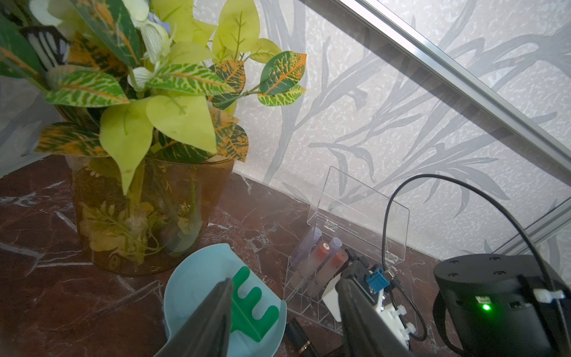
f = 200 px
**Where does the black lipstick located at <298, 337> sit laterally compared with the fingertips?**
Right: 0.018 m

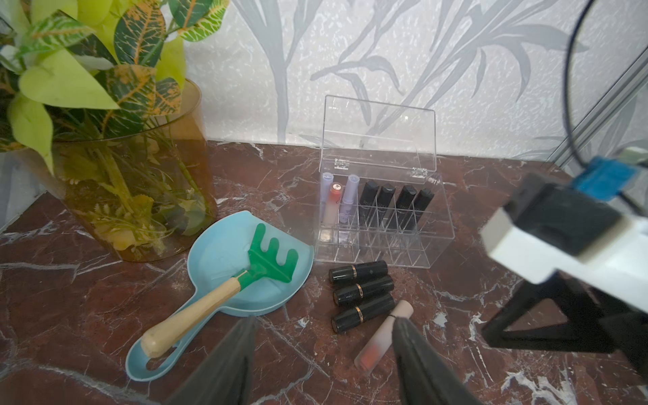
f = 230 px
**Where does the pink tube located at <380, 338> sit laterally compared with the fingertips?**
Right: 0.063 m

